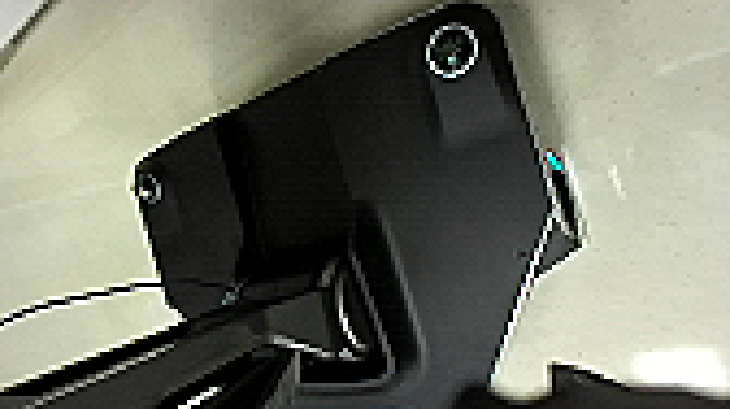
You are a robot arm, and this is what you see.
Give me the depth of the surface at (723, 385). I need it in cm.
The camera is 65.8cm from the surface at (723, 385).
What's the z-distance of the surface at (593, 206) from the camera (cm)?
About 66.0cm.
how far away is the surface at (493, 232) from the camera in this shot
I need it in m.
0.430m from the camera.
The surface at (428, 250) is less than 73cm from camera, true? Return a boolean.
True
